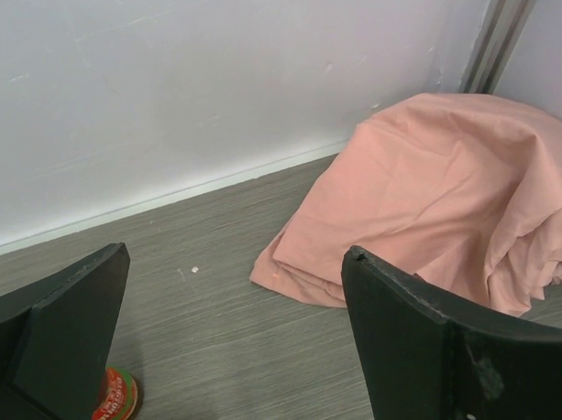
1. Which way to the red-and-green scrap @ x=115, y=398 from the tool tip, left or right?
left
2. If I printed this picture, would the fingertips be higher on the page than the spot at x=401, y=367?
yes
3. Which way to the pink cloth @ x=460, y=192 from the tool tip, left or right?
right
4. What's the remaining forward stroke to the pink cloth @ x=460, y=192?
approx. 17.2 cm
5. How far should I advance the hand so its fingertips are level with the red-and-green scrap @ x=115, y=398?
approx. 1.1 cm
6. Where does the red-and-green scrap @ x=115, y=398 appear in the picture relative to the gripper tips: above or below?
below
